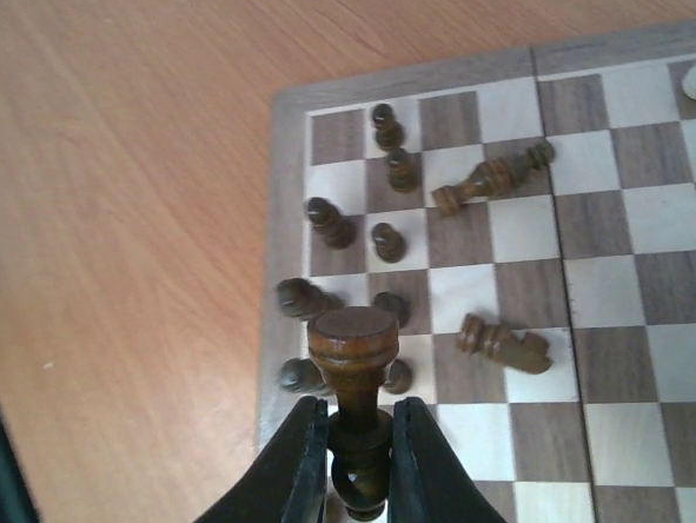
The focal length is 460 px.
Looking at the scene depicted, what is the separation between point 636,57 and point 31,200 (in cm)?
38.5

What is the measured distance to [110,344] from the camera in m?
0.28

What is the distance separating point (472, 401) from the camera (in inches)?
7.76

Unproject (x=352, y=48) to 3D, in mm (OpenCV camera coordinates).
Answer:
(3, -135, 292)

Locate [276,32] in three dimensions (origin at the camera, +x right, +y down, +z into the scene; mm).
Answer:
(-49, -155, 311)

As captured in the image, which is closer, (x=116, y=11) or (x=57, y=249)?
(x=57, y=249)

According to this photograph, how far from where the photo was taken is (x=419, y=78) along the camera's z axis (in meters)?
0.24

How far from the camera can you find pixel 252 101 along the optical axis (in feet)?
0.98

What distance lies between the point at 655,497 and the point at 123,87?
1.275 ft

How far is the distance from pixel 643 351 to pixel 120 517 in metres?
0.27

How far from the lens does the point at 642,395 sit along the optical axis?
18.1cm

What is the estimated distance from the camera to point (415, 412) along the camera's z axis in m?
0.08

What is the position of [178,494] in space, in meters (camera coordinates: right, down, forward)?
(-0.090, 0.124, 0.245)

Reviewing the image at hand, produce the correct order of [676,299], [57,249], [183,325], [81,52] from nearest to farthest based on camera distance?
[676,299], [183,325], [57,249], [81,52]

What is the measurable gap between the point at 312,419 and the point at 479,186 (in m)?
0.16

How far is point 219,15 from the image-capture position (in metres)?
0.33

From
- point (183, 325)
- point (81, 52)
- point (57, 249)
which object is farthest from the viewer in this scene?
point (81, 52)

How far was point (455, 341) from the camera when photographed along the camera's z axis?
20.5 centimetres

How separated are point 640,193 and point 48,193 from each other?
36.3cm

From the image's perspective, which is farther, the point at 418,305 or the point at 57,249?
the point at 57,249

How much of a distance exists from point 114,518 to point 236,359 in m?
0.11

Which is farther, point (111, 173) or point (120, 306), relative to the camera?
point (111, 173)

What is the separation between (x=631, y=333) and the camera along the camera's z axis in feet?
0.61
